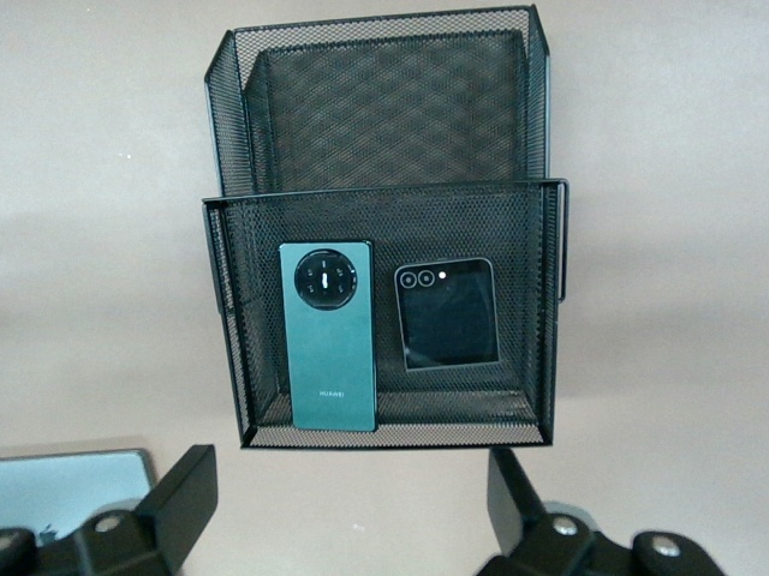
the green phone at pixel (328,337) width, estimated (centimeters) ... 6.8
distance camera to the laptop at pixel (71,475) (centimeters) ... 56.6
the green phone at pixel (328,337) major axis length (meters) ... 0.151
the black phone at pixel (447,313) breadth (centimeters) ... 7.0
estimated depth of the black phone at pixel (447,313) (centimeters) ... 34.7
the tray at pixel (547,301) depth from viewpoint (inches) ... 13.6
